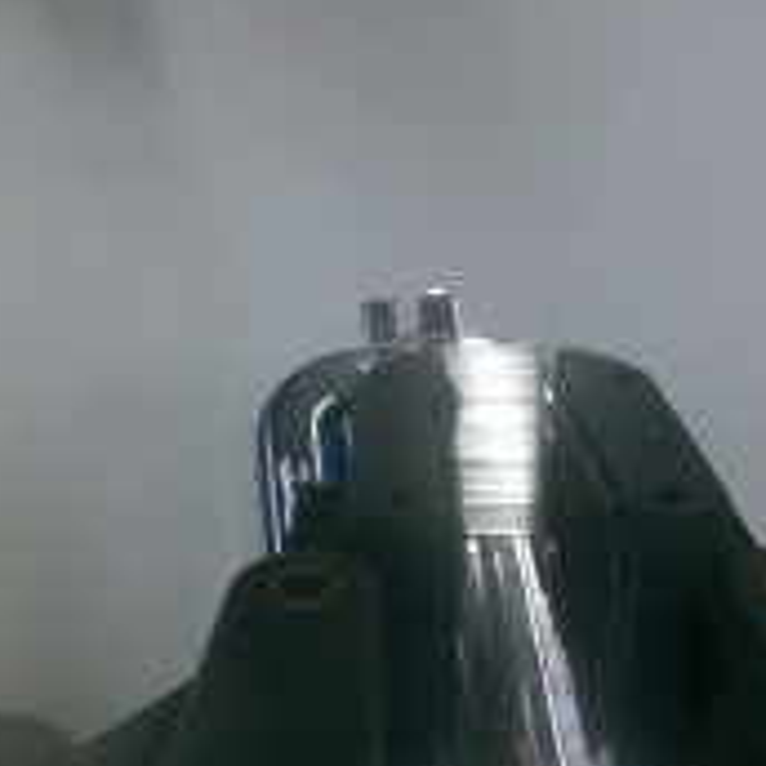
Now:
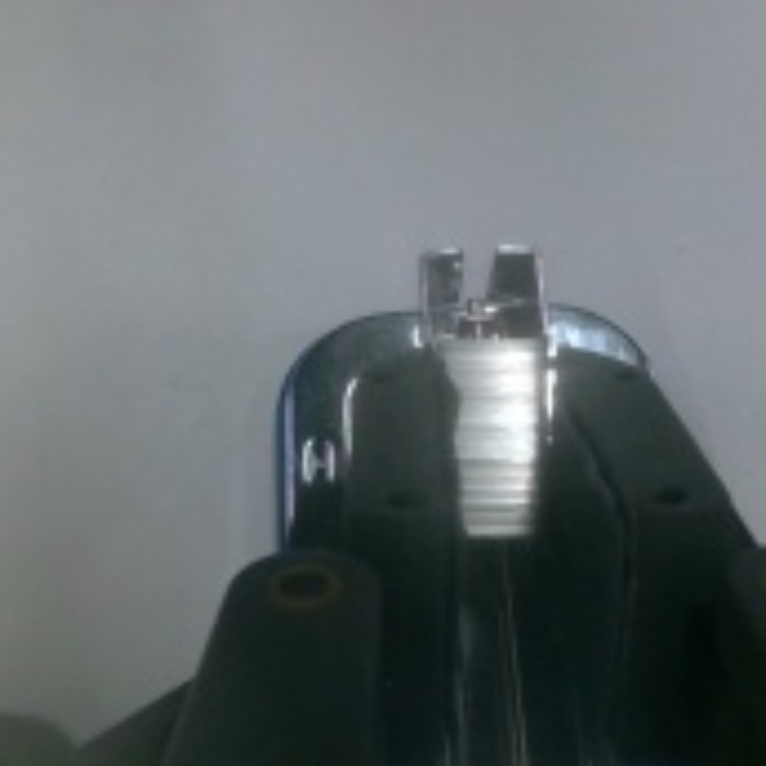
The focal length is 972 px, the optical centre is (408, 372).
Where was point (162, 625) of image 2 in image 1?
[169, 626]
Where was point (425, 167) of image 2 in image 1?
[365, 230]
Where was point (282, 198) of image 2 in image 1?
[246, 264]
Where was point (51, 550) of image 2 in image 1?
[70, 571]
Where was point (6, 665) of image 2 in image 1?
[40, 670]
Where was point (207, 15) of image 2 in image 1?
[171, 116]
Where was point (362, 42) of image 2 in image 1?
[305, 130]
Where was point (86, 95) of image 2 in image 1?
[73, 190]
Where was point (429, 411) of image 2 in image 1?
on the gripper
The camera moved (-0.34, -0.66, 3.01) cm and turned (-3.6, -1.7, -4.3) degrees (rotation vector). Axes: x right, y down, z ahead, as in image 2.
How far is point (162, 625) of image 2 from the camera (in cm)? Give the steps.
Same point in image 1: (169, 626)
Lens distortion: small
Without the rotation = (169, 626) rotated by (3.6, 1.7, 4.3) degrees = (187, 543)
Shift in y = 543 − 625 = -82 px
Pixels from centre = 543 − 372 = 171 px
Depth = (focal length × move down − pixels from centre × move ahead) ÷ shift = (972 × (-0.66) − 171 × 3.01) ÷ (-82) = (-641.52 − 514.71) ÷ (-82) = -1156.23 ÷ (-82) = 14.1 cm
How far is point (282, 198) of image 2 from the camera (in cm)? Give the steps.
Same point in image 1: (246, 264)
Lens distortion: small
Without the rotation = (246, 264) rotated by (3.6, 1.7, 4.3) degrees = (285, 191)
Shift in y = 191 − 198 = -7 px, too small to triangulate
Estimated depth ≈ 16.8 cm
